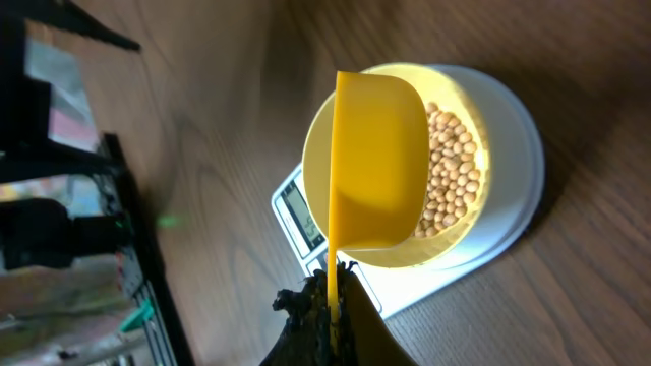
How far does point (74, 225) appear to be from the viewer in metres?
0.465

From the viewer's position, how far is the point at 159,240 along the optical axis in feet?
1.633

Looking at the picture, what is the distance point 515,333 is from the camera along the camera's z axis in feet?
0.724

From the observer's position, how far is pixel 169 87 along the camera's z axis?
49.7 cm

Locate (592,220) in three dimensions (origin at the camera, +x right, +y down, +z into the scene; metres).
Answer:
(0.165, 0.024, 0.199)

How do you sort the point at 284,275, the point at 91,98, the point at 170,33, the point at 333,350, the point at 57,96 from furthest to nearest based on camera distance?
the point at 57,96 → the point at 91,98 → the point at 170,33 → the point at 284,275 → the point at 333,350

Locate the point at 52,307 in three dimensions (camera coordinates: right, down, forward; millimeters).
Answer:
(-1088, 510, 1317)

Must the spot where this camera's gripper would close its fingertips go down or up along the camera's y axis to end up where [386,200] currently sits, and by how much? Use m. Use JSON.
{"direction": "up", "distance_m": 0.029}

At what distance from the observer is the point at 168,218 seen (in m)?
0.484

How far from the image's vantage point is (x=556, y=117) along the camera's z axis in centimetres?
21.2

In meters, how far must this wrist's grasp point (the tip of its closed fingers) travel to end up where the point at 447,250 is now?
0.097

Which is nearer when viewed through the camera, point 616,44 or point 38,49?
point 616,44

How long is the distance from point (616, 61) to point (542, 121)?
0.049 metres

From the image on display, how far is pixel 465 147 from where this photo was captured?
20.2 centimetres

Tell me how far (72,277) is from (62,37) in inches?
44.14

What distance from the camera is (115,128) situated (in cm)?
60.5

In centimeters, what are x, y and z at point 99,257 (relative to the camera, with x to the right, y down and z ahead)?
(-33.6, 11.5, 49.2)

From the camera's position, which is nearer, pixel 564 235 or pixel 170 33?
pixel 564 235

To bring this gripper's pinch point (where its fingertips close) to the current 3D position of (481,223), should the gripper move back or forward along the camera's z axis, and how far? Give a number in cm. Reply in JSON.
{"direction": "forward", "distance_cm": 10.6}

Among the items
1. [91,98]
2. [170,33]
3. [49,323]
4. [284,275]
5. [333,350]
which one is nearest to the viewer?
[333,350]

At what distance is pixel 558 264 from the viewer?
208 mm

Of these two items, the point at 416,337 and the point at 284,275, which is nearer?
the point at 416,337

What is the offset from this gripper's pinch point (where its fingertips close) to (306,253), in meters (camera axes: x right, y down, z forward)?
(-0.014, 0.033, 0.215)

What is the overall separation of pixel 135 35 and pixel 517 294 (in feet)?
2.179

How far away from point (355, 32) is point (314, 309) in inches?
11.22

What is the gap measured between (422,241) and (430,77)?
0.100 meters

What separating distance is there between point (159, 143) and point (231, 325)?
0.295 meters
